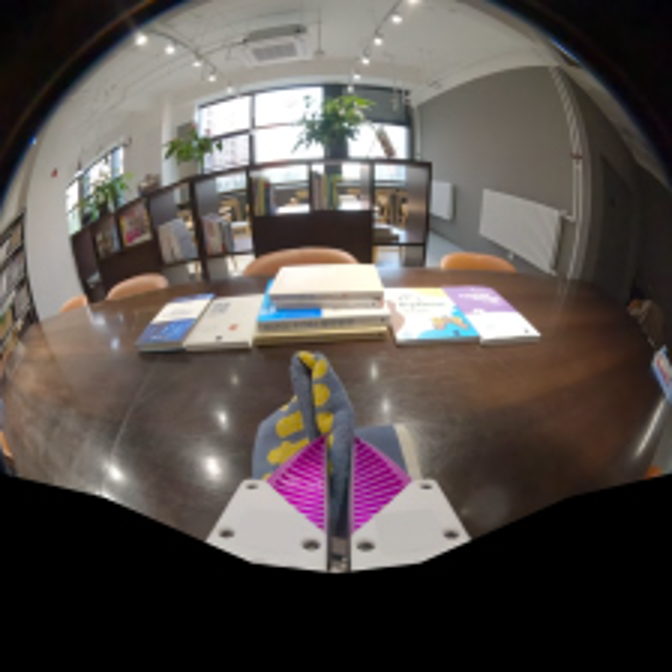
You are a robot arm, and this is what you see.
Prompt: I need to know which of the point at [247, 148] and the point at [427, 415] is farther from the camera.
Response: My answer is the point at [247, 148].

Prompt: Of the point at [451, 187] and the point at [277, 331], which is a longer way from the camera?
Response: The point at [451, 187] is further away.

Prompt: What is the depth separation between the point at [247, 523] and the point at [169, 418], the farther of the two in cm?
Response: About 27.7 cm.

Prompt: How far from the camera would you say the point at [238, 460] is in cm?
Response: It's roughly 29.7 cm from the lens.

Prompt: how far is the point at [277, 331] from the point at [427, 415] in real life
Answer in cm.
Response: roughly 31.3 cm

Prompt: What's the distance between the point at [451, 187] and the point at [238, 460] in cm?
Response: Looks like 483.1 cm.

